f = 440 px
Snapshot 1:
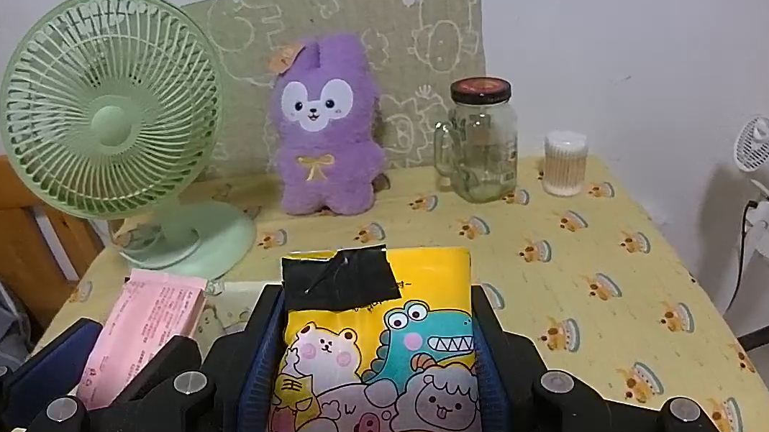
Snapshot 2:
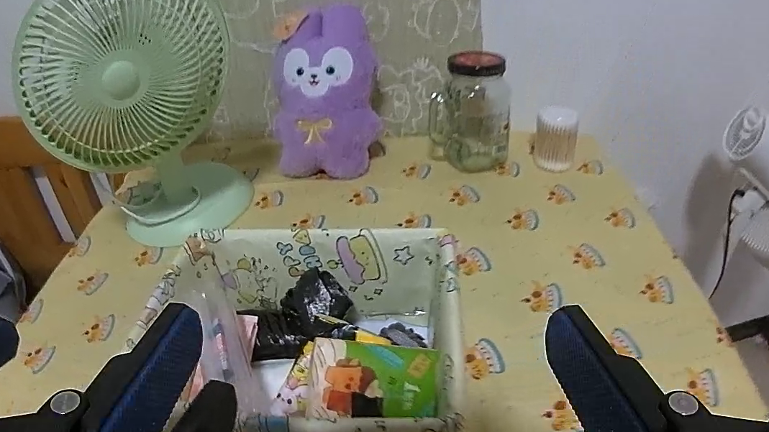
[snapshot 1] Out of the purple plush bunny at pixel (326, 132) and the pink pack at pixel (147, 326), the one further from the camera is the purple plush bunny.
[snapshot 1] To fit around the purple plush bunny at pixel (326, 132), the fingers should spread 4.7 inches.
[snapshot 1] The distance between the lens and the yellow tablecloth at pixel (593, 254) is 16.4 inches.
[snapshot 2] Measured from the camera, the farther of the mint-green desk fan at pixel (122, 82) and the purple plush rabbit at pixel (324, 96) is the purple plush rabbit.
